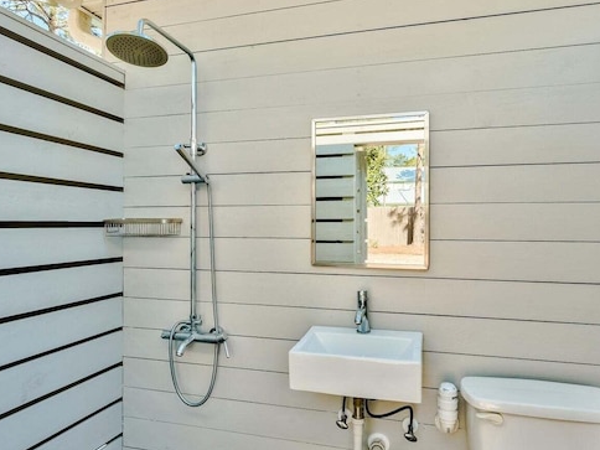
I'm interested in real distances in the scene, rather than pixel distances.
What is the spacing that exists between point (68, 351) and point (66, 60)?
45.1 inches

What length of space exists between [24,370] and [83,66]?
1190 millimetres

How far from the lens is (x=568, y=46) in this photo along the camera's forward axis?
1.39 meters

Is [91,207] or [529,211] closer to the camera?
[529,211]

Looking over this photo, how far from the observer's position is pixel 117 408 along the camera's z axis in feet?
6.06

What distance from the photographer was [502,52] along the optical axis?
1.44 meters

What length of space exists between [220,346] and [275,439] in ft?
1.46

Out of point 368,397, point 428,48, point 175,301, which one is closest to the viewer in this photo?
point 368,397

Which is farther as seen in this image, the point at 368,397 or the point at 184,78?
the point at 184,78

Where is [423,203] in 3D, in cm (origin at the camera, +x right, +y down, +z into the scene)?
(47, -8, 151)

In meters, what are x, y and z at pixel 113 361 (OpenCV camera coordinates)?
(-0.84, 0.61, 1.83)

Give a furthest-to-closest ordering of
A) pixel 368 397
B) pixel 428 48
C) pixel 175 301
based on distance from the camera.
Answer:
1. pixel 175 301
2. pixel 428 48
3. pixel 368 397

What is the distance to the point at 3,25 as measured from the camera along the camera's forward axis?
1351 mm

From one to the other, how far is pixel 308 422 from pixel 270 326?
0.41 m

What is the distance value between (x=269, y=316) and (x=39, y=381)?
0.87 metres

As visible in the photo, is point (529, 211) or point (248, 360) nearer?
point (529, 211)

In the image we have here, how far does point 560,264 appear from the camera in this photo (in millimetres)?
1390

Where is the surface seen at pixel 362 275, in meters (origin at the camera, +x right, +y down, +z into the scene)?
(0.25, 0.20, 1.58)

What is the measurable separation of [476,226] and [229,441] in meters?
1.35

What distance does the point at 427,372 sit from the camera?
1508 mm

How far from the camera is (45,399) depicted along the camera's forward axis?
4.94 ft

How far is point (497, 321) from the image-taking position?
145cm

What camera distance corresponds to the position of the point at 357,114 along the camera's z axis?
1.58 metres
